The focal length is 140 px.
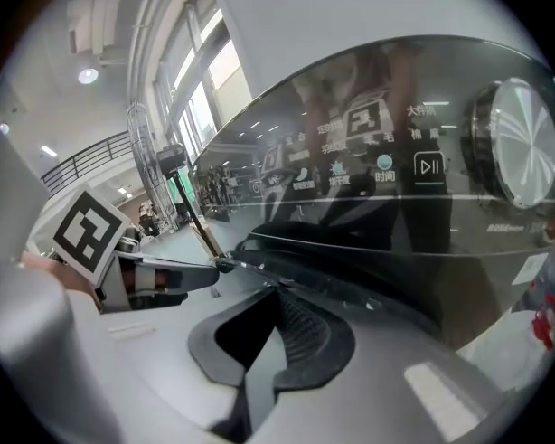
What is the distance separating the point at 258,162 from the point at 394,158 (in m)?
0.113

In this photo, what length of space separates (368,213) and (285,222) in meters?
0.081

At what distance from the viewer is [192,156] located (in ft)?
7.680

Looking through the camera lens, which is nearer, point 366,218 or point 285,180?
point 366,218

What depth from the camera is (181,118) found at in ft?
6.634

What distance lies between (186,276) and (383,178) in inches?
7.42

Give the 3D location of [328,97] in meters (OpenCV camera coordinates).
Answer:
(0.033, -0.081, 0.066)

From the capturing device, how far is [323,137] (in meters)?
0.082

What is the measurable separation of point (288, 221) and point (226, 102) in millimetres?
1971

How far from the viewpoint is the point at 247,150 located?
13.2cm

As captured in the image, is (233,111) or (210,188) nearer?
(210,188)

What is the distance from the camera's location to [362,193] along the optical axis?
0.083 m

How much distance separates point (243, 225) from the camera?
0.211m

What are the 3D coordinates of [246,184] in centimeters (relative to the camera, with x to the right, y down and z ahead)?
(-3.7, -4.6, 15.8)

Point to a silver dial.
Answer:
(522, 142)

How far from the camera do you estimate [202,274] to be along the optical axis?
138 mm

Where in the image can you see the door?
(346,264)

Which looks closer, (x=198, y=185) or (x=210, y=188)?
(x=210, y=188)

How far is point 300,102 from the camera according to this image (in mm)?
78
